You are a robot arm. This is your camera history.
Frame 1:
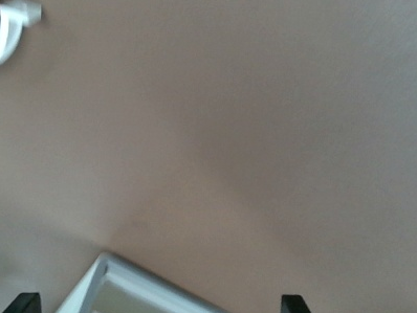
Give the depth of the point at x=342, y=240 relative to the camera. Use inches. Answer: Roughly 18.4 in from the viewpoint.
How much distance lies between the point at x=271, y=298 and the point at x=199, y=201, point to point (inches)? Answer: The distance is about 7.7 in.
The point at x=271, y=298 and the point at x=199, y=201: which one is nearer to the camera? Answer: The point at x=199, y=201.
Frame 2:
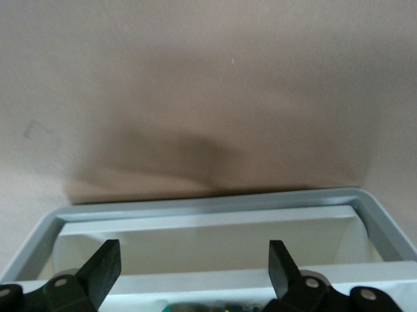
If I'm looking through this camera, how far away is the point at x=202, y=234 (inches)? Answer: That's 8.4 in.
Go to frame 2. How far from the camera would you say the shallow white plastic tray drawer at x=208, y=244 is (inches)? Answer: About 8.7 in.
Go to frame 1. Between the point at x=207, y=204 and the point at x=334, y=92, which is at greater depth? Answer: The point at x=207, y=204, by depth.
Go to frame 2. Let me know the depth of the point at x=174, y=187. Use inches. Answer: It's roughly 8.7 in from the lens.
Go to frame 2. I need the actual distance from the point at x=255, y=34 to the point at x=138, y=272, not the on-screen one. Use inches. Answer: approx 9.0 in
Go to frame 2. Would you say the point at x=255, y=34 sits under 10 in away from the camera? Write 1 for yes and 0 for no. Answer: 1
